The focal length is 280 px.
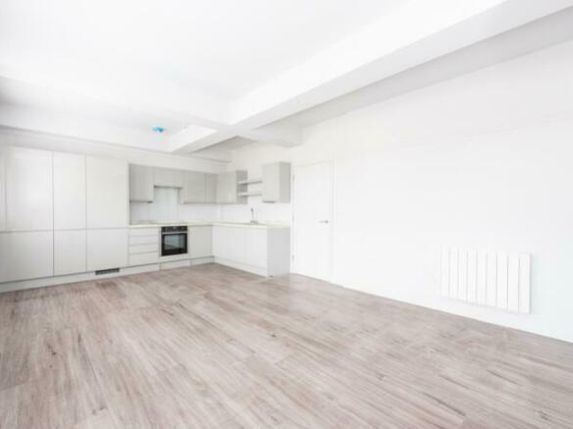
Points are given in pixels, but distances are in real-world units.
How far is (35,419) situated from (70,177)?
3886 millimetres

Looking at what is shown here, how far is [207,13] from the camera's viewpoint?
7.31 ft

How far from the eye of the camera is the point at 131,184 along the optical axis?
5.39 m

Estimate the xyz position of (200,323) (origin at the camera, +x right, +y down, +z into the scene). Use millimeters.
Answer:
(-932, 1169, 2972)

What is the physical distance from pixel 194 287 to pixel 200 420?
115 inches

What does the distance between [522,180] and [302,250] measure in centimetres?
326

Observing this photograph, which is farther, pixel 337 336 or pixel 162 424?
pixel 337 336

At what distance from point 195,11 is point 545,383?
3.81 metres

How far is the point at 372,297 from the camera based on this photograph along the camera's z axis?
157 inches

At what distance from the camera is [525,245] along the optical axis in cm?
295

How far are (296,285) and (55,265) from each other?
3.78 metres

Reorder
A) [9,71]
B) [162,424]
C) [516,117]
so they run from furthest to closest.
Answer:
[516,117] > [9,71] > [162,424]

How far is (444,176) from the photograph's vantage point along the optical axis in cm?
348

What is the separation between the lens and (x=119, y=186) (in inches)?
192

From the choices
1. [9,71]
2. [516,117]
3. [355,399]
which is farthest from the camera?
[516,117]

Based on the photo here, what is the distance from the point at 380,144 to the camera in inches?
160

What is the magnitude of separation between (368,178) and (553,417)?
3.06 m

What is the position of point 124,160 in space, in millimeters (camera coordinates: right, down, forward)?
(-2915, -967, 4914)

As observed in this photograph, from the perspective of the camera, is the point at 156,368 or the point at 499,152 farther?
the point at 499,152

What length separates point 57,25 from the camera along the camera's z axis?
229 centimetres

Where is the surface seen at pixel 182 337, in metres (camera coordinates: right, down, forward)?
(-1.00, 1.17, 2.64)

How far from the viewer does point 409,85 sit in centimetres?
352

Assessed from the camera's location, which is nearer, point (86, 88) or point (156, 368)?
point (156, 368)
